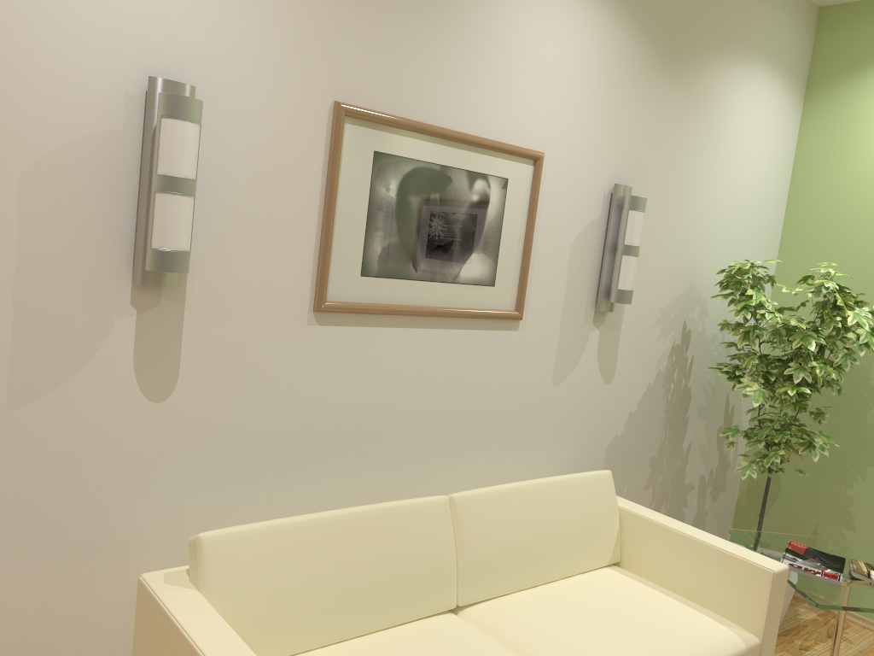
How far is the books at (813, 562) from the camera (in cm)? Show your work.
Endpoints: (784, 551), (842, 572)
Physical size ≈ 26.0 cm
Apparent size = √((842 - 784)² + (572 - 551)²) = 62 px
Focal length ≈ 760 px
Depth = focal length · physical size / apparent size = 760 · 26.0 / 62 = 318.7 cm
